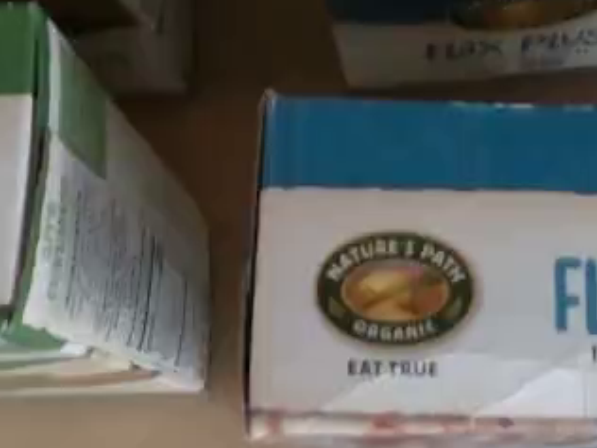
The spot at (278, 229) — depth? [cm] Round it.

21

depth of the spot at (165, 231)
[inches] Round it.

13

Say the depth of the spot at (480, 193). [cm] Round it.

21

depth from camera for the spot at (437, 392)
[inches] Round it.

8

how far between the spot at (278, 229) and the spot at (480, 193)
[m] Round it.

0.04

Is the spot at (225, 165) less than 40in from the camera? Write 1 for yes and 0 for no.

1

